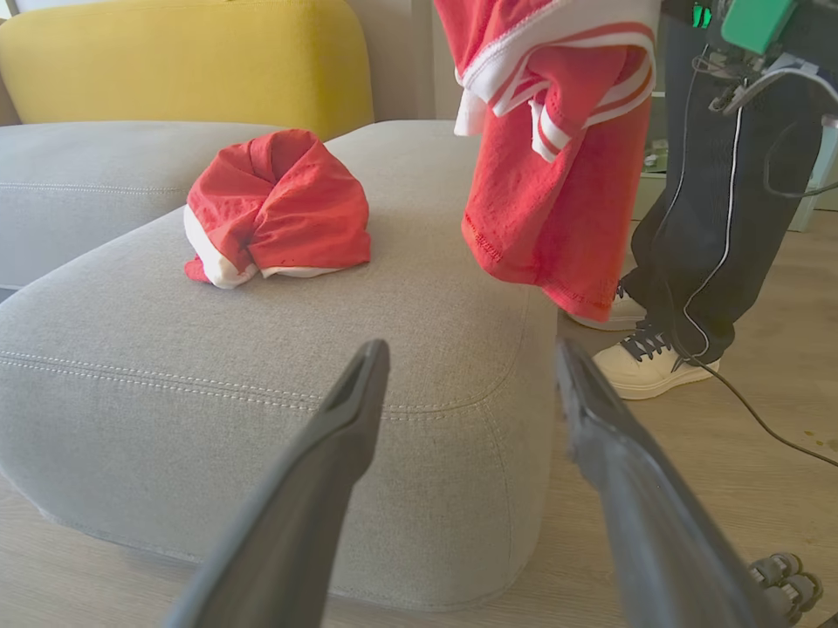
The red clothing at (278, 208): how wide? 17 centimetres
